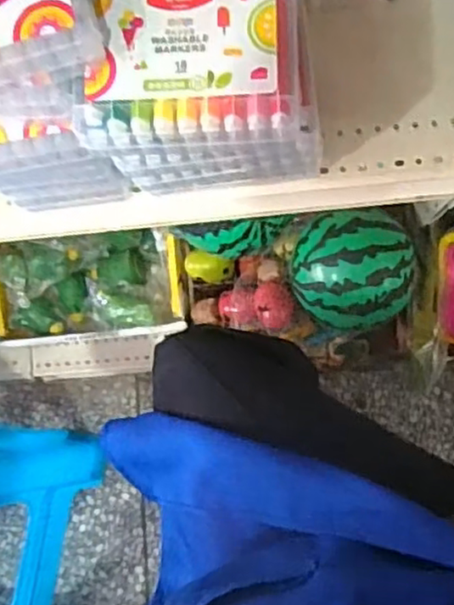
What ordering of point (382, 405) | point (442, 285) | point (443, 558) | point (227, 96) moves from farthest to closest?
point (382, 405) → point (442, 285) → point (227, 96) → point (443, 558)

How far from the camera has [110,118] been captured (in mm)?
443

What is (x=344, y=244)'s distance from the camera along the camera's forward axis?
753 mm

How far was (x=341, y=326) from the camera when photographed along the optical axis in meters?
0.78

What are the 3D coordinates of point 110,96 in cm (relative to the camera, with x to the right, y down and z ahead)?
(-7.0, -12.6, 44.2)

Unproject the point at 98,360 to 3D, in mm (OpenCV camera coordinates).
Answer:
(-191, 91, 1002)

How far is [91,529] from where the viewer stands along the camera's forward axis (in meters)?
1.08

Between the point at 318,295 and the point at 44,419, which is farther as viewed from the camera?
the point at 44,419

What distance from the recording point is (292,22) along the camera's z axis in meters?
0.45

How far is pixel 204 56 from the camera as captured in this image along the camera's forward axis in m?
0.44

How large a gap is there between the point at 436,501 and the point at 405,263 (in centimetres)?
34.2

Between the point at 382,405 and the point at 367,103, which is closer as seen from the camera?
the point at 367,103

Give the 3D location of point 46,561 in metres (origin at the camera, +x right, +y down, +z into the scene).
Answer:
(-0.264, 0.380, 0.940)

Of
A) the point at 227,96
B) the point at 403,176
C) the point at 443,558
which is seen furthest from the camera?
the point at 403,176

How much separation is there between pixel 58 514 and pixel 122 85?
71.0 centimetres

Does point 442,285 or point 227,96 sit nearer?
point 227,96

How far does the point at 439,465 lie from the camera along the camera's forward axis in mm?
507

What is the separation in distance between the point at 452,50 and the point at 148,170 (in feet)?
0.88

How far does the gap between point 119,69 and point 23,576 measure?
74.1 cm

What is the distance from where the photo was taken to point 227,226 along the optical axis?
2.632 feet

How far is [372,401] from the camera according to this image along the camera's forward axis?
104.7cm

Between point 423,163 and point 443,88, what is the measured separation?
2.55 inches

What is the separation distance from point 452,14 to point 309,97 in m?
0.18
